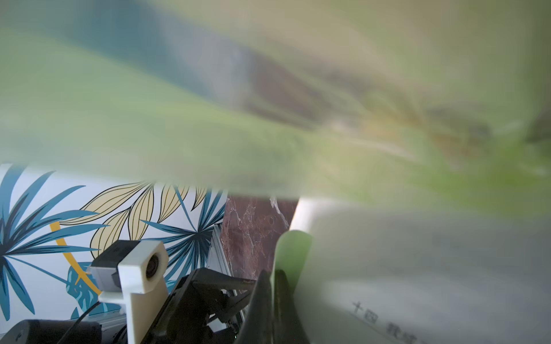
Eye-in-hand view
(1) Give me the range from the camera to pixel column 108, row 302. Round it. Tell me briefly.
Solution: 16 centimeters, roughly.
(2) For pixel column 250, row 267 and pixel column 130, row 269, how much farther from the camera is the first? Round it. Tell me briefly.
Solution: About 23 centimeters.
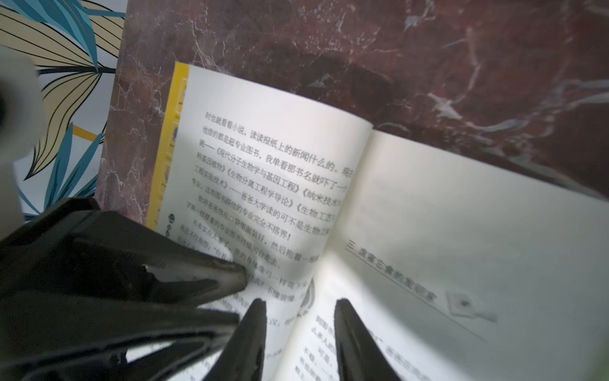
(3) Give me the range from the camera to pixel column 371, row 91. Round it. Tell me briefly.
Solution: 13 centimeters, roughly.
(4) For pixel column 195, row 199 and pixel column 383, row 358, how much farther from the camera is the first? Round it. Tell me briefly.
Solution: About 7 centimeters.
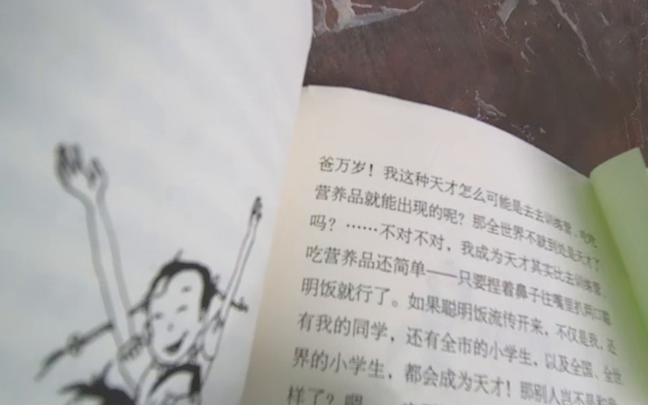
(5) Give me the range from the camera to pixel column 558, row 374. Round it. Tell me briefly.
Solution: 14 centimeters, roughly.
